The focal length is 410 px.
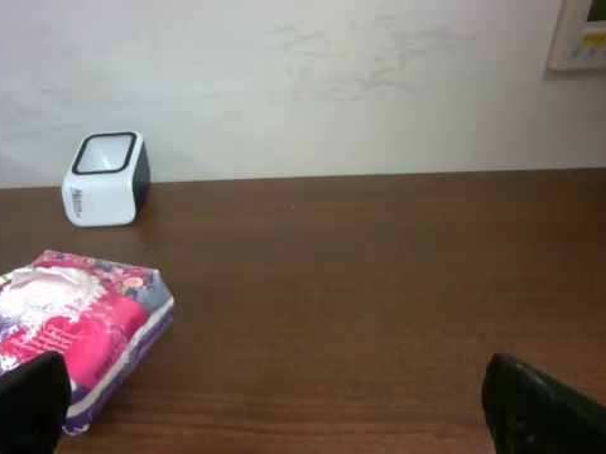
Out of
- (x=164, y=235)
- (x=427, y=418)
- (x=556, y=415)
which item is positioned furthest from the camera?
(x=164, y=235)

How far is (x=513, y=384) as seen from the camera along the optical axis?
86 millimetres

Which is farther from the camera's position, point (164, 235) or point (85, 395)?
point (164, 235)

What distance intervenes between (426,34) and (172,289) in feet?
1.47

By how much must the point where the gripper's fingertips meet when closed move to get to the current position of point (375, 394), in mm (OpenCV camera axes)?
(58, 82, 196)

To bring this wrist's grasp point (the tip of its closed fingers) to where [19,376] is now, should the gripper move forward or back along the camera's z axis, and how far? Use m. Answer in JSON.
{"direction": "back", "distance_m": 0.020}

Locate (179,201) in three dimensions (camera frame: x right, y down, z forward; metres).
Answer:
(-0.174, -0.037, 0.568)

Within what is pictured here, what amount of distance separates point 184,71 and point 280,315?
1.239 feet

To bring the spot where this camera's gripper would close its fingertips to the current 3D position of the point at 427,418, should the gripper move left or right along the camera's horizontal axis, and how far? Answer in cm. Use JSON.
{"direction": "right", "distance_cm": 8.9}

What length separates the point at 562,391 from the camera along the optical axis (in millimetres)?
76

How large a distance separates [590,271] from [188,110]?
51.6 centimetres

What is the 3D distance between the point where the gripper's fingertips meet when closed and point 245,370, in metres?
0.23

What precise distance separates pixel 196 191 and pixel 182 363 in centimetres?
33.3

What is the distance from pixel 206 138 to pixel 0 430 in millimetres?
564

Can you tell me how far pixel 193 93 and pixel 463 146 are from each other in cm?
40.0

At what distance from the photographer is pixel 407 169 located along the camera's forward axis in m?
0.64

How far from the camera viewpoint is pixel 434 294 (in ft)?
1.26

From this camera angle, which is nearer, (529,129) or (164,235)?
(164,235)

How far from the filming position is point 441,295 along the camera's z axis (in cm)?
38.4

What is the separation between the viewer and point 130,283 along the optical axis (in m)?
0.31

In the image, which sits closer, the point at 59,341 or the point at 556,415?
the point at 556,415

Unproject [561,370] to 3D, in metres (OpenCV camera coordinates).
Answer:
(0.186, 0.104, 0.311)

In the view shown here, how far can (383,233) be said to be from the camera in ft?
1.58

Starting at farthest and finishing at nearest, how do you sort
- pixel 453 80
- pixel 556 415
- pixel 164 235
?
pixel 453 80, pixel 164 235, pixel 556 415

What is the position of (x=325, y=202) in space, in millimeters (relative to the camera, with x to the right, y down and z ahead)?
(29, -33, 555)

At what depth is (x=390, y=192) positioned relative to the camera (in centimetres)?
57.9

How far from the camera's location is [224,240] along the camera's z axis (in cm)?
47.3
